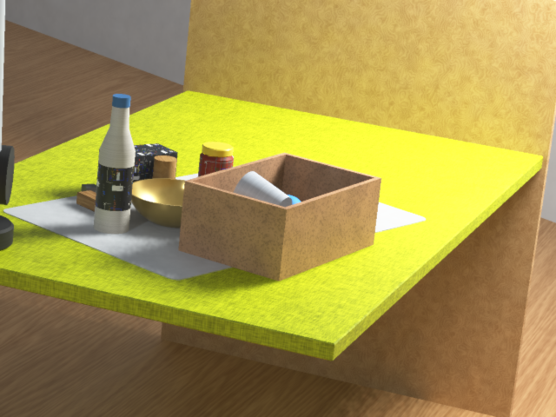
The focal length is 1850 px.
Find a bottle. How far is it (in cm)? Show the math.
Location: (115, 171)
Edge pixels: (110, 233), (121, 94)
Size in the image = √((121 − 110)² + (233 − 94)²) = 139 px
True size ≈ 23.7 cm
Depth = focal length × true size / size in the image = 1850 × 23.7 / 139 = 315.4 cm
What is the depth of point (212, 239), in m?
3.020
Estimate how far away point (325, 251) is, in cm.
306.8
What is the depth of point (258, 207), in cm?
295.9
